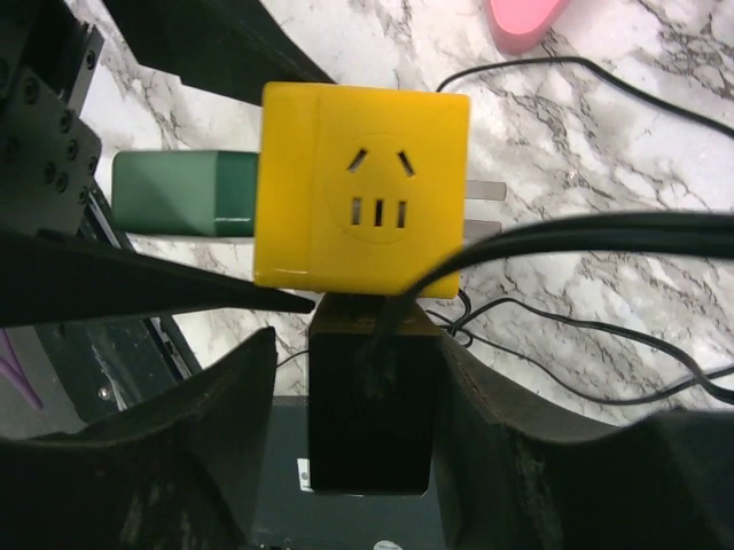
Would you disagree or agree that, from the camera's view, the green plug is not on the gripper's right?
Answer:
Agree.
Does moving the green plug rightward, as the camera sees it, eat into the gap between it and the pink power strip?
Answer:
Yes.
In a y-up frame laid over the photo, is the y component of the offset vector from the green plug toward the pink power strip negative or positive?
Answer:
Positive.
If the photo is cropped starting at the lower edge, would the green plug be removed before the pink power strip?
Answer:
Yes.
